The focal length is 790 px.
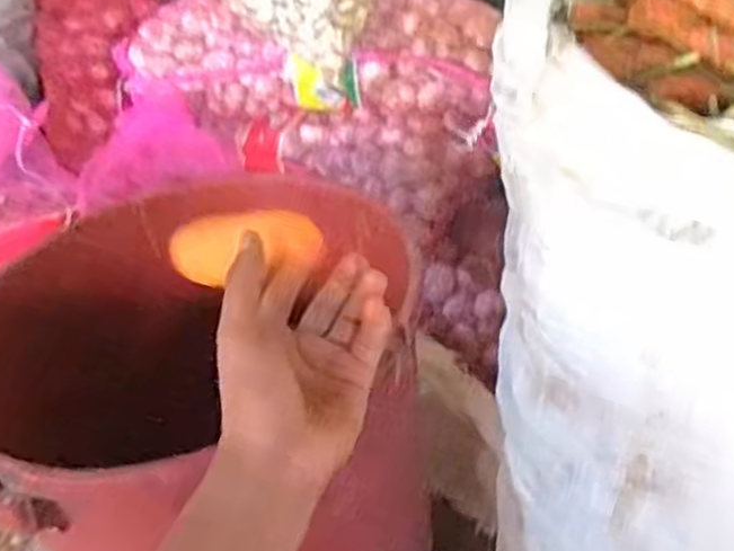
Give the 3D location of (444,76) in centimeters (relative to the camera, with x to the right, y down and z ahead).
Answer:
(12.6, -31.8, 122.6)

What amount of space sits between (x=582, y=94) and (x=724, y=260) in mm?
142

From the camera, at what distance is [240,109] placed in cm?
130.1

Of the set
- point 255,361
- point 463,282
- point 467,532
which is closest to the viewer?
point 255,361

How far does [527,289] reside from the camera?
2.000 ft

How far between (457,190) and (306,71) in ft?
0.956

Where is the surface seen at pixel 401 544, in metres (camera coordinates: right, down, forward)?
(0.044, 0.302, 0.922)

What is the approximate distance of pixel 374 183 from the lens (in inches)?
47.32

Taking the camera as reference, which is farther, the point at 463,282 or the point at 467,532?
the point at 463,282

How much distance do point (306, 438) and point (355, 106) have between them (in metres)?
0.892

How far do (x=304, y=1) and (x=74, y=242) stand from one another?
483mm

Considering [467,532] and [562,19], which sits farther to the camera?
[467,532]

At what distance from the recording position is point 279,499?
0.409 m

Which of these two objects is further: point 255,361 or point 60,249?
point 60,249

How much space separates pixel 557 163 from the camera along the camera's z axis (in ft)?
1.779

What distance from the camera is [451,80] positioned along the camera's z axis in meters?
1.229

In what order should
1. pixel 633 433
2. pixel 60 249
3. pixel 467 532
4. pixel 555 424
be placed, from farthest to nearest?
1. pixel 467 532
2. pixel 60 249
3. pixel 555 424
4. pixel 633 433

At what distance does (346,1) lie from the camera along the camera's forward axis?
3.763 ft

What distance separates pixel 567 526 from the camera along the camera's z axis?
60.3 cm

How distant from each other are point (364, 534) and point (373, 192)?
0.517m

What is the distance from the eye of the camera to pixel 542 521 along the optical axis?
2.072 feet

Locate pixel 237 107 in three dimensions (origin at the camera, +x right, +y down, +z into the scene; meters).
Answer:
(-0.206, -0.276, 1.300)

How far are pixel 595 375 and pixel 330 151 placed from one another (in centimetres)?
77.4
